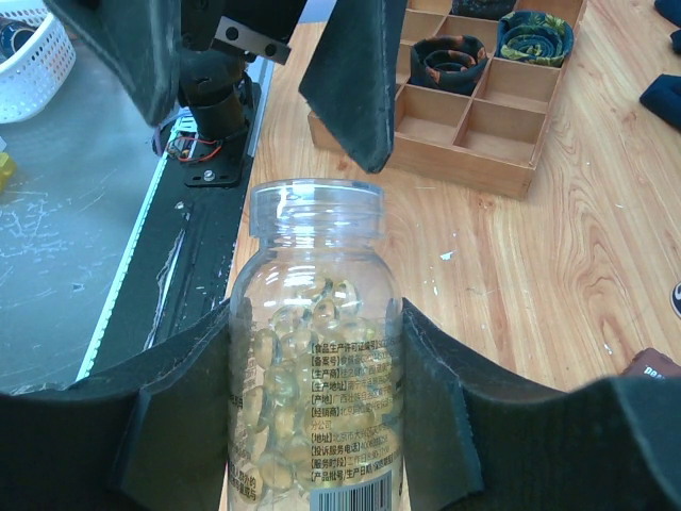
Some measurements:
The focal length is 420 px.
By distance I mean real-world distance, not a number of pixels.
(1) Report the point-to-point distance between pixel <593, 23> and pixel <389, 216>. Reply in plain English.
Solution: Approximately 468 millimetres.
(2) How much further from the camera does pixel <139, 274> appear to be than pixel <292, 182>? Reply in plain English.
Solution: 342 millimetres, approximately.
(3) Estimate the distance that separates pixel <139, 274> and pixel <200, 205>. Reply in plain English.
Solution: approx 104 millimetres
(4) how far away is pixel <315, 270> from pixel <292, 182>
Reply in plain English.
Solution: I'd say 23 millimetres.
(5) Check whether the distance from the camera to pixel <315, 270> is below 200 millimetres. True or false?
Solution: true
(6) Quick one: depth of pixel <593, 23>? Reply in plain English.
Solution: Roughly 610 millimetres from the viewpoint.
